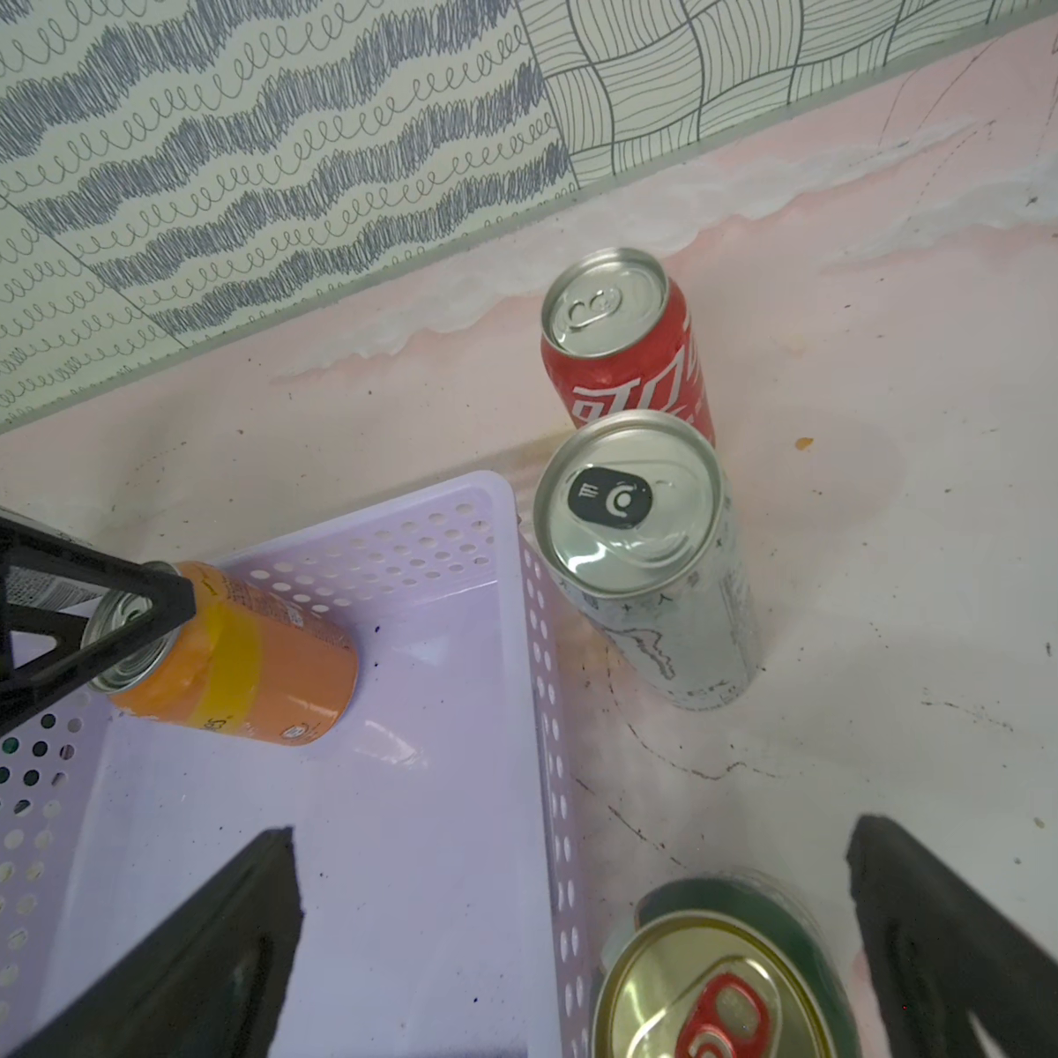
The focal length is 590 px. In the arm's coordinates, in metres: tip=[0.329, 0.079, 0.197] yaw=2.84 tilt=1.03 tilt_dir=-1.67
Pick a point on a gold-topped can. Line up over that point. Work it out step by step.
Gold-topped can: pixel (726, 979)
Going straight down, the gripper lands at: (666, 873)
Gap right in the image ≈ 0.015 m
Gap up in the image ≈ -0.021 m
Image right, in the arm's axes = (cos(yaw), sin(yaw)) = (cos(2.84), sin(2.84)) = (-0.955, 0.297)
Image up, in the arm's axes = (-sin(yaw), cos(yaw)) = (-0.297, -0.955)
Move = gap right × image right + gap up × image up = 0.015 × (-0.955, 0.297) + (-0.021) × (-0.297, -0.955) = (-0.008, 0.025) m
Target = tip + move = (0.329, 0.079) + (-0.008, 0.025) = (0.321, 0.104) m
Length of the move = √((-0.008)² + 0.025²) = 0.026 m
Lined up already (within 0.02 m)? 0.026 ≥ 0.02, so no
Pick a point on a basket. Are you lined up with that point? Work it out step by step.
Basket: pixel (373, 512)
Going straight down, the gripper lands at: (666, 873)
Gap right in the image ≈ -0.131 m
Gap up in the image ≈ 0.138 m
Image right, in the arm's axes = (cos(yaw), sin(yaw)) = (cos(2.84), sin(2.84)) = (-0.955, 0.297)
Image up, in the arm's axes = (-sin(yaw), cos(yaw)) = (-0.297, -0.955)
Move = gap right × image right + gap up × image up = -0.131 × (-0.955, 0.297) + 0.138 × (-0.297, -0.955) = (0.084, -0.171) m
Target = tip + move = (0.329, 0.079) + (0.084, -0.171) = (0.413, -0.092) m
Length of the move = √(0.084² + (-0.171)²) = 0.191 m
Lined up (within 0.02 m)? 0.191 ≥ 0.02, so no
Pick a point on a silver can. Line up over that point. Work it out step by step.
Silver can: pixel (635, 512)
Going straight down, the gripper lands at: (666, 873)
Gap right in the image ≈ 0.006 m (as if seen from straight overhead; perspective puts the point's pixel left of the landing spot)
Gap up in the image ≈ 0.078 m
Image right, in the arm's axes = (cos(yaw), sin(yaw)) = (cos(2.84), sin(2.84)) = (-0.955, 0.297)
Image up, in the arm's axes = (-sin(yaw), cos(yaw)) = (-0.297, -0.955)
Move = gap right × image right + gap up × image up = 0.006 × (-0.955, 0.297) + 0.078 × (-0.297, -0.955) = (-0.029, -0.073) m
Target = tip + move = (0.329, 0.079) + (-0.029, -0.073) = (0.300, 0.006) m
Length of the move = √((-0.029)² + (-0.073)²) = 0.079 m
Lined up already (within 0.02 m)? 0.079 ≥ 0.02, so no
